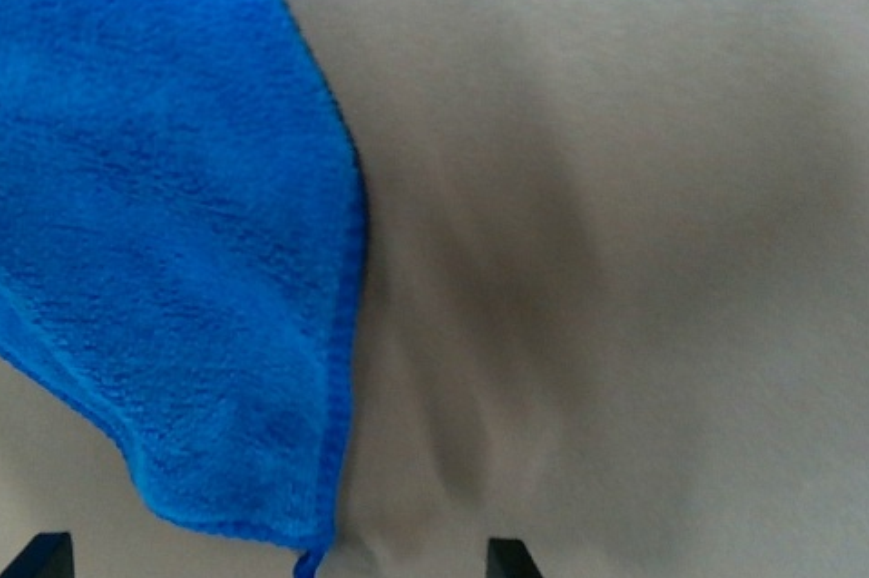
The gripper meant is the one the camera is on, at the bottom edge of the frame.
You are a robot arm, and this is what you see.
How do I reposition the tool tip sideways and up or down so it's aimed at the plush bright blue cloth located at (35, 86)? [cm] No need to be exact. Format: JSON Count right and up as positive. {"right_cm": -5, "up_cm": 11}
